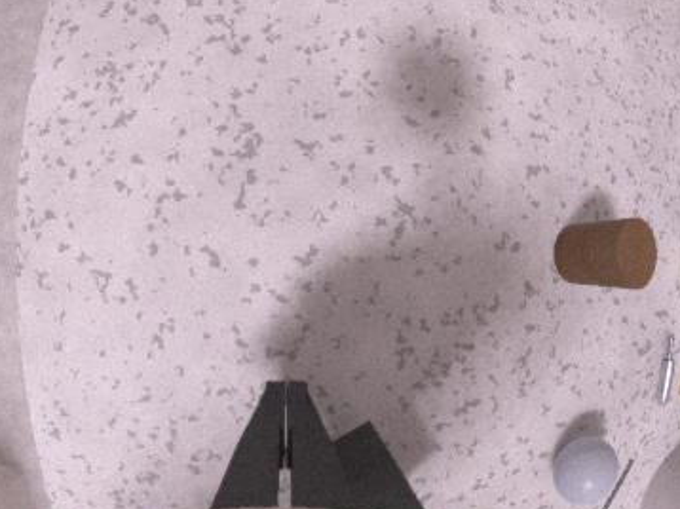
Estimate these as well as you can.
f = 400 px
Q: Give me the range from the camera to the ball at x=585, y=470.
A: 6.4 inches or so.
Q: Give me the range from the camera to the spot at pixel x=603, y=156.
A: 7.8 inches or so.
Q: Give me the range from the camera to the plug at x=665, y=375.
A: 7.9 inches or so.
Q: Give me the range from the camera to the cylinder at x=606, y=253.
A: 6.0 inches or so.
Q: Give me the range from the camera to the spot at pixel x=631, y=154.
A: 8.0 inches or so.
